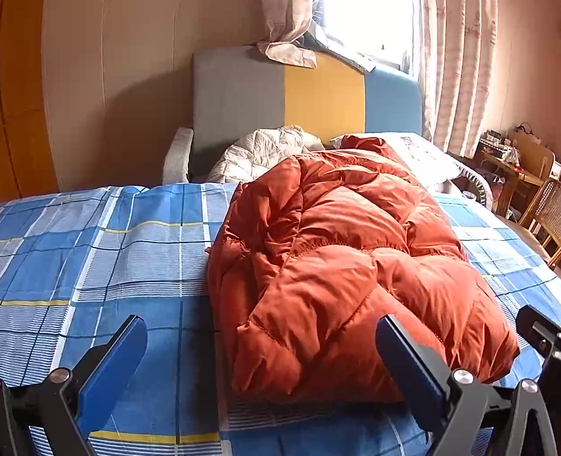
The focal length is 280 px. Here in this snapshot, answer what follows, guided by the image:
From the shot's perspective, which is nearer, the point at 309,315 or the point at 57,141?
the point at 309,315

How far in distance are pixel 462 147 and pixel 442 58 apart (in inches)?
23.06

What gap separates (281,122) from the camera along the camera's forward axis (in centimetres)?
110.6

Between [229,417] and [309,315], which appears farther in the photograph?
[229,417]

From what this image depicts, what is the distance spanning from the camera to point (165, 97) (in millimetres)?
1239

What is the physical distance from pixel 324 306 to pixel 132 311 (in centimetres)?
20.9

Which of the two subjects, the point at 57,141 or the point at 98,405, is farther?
the point at 57,141

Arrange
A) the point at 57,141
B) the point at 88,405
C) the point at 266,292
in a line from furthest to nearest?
the point at 57,141 → the point at 266,292 → the point at 88,405

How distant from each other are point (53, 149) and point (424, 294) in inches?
72.07

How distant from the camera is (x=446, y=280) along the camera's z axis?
0.182 metres

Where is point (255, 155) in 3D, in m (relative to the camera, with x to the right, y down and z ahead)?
(-0.081, -0.245, 0.922)

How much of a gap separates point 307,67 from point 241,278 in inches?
43.93

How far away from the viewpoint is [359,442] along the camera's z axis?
0.552 ft

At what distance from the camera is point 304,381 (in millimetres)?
143

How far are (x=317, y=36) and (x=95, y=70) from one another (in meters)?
1.131

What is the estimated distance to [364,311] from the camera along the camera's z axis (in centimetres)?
15.8

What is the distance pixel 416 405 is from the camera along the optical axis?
70 mm

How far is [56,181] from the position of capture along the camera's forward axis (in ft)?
4.242

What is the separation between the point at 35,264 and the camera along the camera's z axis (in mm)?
286

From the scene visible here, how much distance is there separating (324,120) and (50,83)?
4.898 feet

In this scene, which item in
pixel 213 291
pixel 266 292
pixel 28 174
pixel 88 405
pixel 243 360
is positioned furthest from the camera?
pixel 28 174

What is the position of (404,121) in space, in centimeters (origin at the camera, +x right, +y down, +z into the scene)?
(63.3, -54.1, 124.5)

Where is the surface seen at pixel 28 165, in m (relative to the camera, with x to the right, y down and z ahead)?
(-1.278, -0.348, 0.974)
